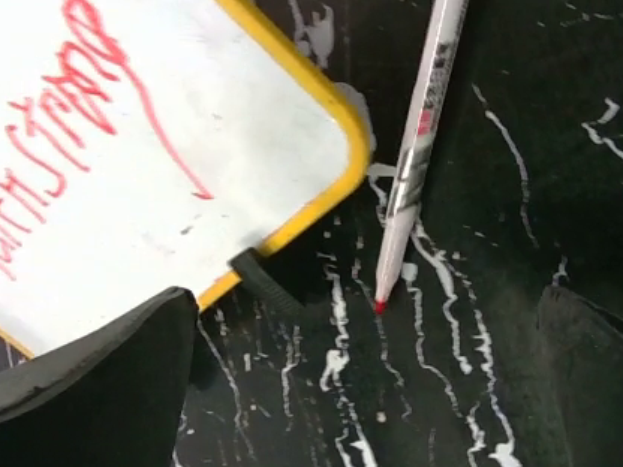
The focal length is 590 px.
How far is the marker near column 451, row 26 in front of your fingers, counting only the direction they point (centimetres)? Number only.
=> 8.1
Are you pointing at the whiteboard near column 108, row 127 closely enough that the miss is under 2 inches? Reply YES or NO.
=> NO
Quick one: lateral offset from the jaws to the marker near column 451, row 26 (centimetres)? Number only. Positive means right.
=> 2.5
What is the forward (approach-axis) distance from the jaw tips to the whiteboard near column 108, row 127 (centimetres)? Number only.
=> 8.2
